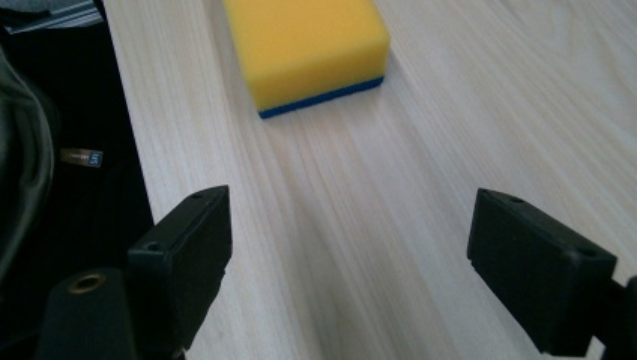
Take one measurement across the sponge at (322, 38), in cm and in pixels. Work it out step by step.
Physical size ≈ 6.7 cm
Edge pixels: (239, 60), (383, 23)
Apparent size = √((383 − 239)² + (60 − 23)²) = 149 px
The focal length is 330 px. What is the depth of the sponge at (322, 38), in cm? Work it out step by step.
Depth = focal length × physical size ÷ apparent size = 330 × 6.7 ÷ 149 = 14.8 cm
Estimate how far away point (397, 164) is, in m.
0.160
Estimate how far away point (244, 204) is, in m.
0.158
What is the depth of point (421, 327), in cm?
13.6
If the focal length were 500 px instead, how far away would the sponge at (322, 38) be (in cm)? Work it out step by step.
Depth = focal length × physical size ÷ apparent size = 500 × 6.7 ÷ 149 = 22.5 cm
